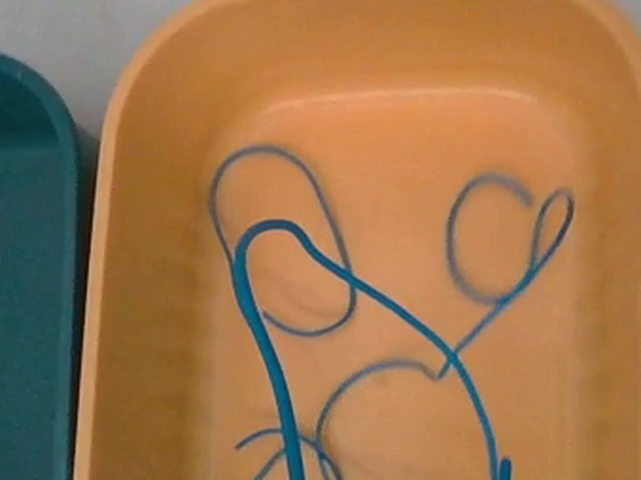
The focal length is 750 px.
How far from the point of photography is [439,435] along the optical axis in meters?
0.254

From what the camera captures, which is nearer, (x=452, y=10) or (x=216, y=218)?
(x=452, y=10)

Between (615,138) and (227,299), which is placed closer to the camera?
(615,138)

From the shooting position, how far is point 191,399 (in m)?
0.272

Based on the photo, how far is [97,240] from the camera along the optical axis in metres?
0.231

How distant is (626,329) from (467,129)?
96 millimetres

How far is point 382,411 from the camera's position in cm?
26.0

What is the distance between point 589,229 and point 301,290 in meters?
0.102

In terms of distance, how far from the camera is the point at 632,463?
0.627ft

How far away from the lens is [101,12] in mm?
325

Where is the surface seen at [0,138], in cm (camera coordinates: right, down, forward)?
(-13.5, -4.2, 31.1)

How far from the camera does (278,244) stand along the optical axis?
11.05 inches

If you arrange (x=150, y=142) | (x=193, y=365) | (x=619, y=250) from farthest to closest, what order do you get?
1. (x=193, y=365)
2. (x=150, y=142)
3. (x=619, y=250)

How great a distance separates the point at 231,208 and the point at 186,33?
7.2 centimetres

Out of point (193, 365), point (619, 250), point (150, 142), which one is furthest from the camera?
point (193, 365)

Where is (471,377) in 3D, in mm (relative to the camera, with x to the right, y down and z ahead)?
(52, 47, 254)

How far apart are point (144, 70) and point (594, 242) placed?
15.5cm

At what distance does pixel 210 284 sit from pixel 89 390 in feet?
0.233

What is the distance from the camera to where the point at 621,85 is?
210 millimetres

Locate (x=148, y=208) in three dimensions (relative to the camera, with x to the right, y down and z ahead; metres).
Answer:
(-0.059, -0.010, 0.253)

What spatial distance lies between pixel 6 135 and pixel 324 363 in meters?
0.164

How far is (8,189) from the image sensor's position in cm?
31.7

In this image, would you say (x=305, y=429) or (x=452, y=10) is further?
(x=305, y=429)
